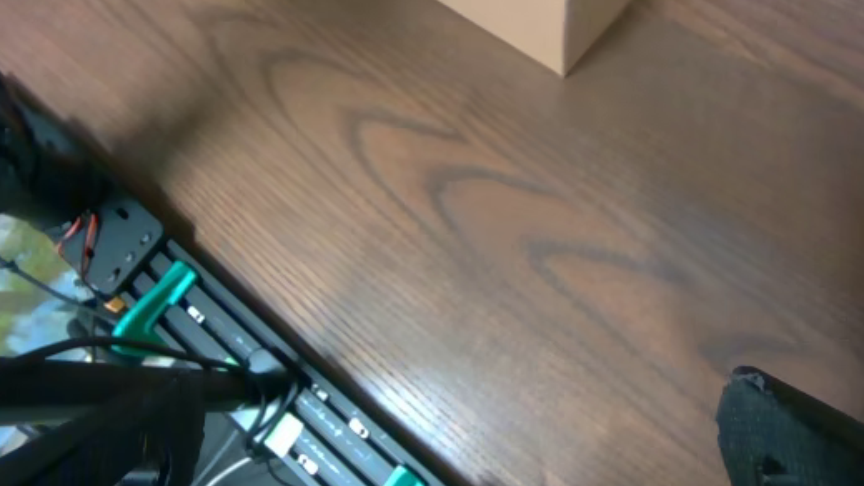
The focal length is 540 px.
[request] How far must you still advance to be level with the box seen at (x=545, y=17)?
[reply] 0.348 m.
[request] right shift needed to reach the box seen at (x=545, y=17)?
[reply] Yes.
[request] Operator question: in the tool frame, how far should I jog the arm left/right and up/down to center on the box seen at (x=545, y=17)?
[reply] Right 0.065 m, up 0.037 m.
